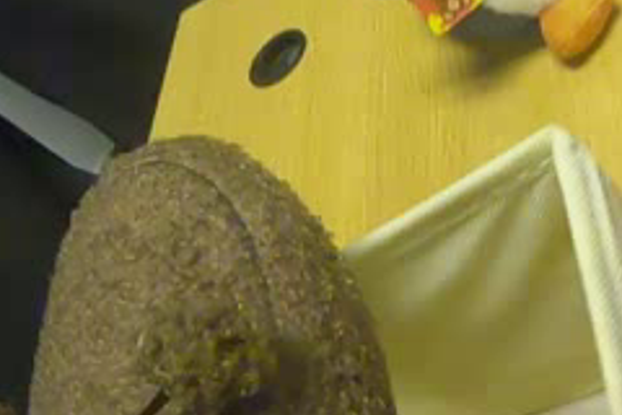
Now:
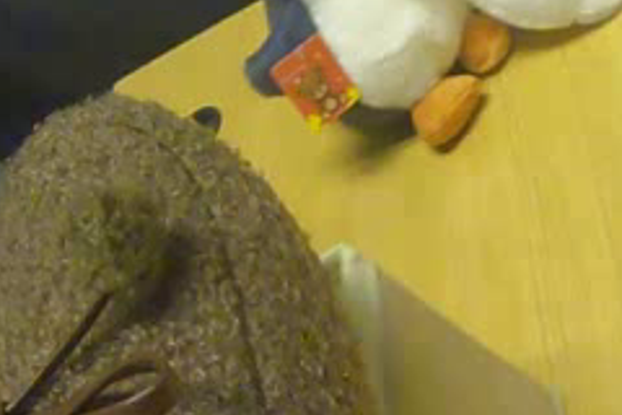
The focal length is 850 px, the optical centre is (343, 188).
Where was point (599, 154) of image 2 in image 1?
out of view
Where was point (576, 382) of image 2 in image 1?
out of view
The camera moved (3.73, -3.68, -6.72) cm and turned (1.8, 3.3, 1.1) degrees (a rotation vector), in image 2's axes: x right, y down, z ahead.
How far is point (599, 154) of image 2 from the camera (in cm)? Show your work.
Match in image 1: out of view, so can't triangulate
Depth by eye ≈ 44.1 cm
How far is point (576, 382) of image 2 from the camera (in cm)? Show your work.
Match in image 1: out of view, so can't triangulate
Depth by eye ≈ 38.2 cm
